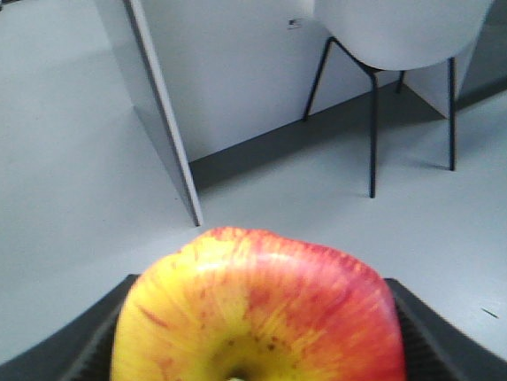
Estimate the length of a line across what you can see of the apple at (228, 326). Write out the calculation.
Real size ≈ 5.9 cm
Edges: (117, 326), (398, 326)
Apparent size = 398 − 117 = 281 px
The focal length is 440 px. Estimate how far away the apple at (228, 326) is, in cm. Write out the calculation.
Distance = focal length × real size ÷ apparent size = 440 × 5.9 ÷ 281 = 9.2 cm
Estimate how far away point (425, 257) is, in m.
1.481
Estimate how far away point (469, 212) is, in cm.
158.4
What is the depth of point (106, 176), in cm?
177.2
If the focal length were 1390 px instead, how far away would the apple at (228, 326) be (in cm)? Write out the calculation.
Distance = focal length × real size ÷ apparent size = 1390 × 5.9 ÷ 281 = 29.2 cm
